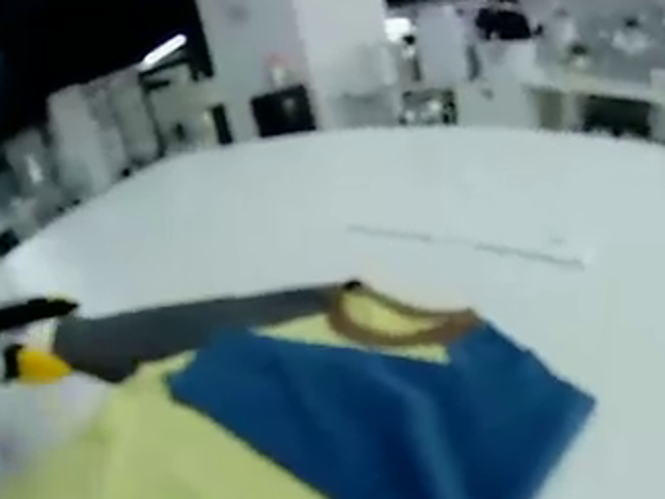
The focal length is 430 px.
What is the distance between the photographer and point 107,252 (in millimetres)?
794

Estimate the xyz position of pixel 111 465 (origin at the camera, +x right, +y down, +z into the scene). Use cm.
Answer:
(-17.8, 15.4, 27.1)

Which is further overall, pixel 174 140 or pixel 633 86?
pixel 174 140

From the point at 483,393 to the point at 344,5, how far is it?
318.3 cm

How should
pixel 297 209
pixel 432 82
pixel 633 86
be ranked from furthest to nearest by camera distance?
pixel 432 82 → pixel 633 86 → pixel 297 209

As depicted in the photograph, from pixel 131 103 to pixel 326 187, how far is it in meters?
6.075

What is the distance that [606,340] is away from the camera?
273 mm

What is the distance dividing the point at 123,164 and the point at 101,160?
35.6 cm

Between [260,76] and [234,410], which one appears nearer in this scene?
[234,410]

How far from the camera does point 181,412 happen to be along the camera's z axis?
0.309m

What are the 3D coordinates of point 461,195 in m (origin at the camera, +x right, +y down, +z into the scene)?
(0.180, -0.082, 0.595)

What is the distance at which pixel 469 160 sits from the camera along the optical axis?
0.749 metres

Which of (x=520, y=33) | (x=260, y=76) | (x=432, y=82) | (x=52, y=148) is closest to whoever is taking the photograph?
(x=432, y=82)

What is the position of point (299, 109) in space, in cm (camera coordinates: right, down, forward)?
(-22.5, -93.0, 272.4)

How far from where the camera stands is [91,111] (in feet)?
17.034

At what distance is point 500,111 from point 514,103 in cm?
9.5

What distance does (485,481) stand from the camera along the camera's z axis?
0.192 m

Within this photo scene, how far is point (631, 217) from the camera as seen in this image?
0.446 meters

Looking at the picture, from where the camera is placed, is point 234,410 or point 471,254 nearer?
point 234,410

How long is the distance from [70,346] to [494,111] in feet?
7.504

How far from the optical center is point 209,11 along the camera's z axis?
2.854m

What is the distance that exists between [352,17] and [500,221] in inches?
115.31

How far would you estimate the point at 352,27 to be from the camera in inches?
113.55
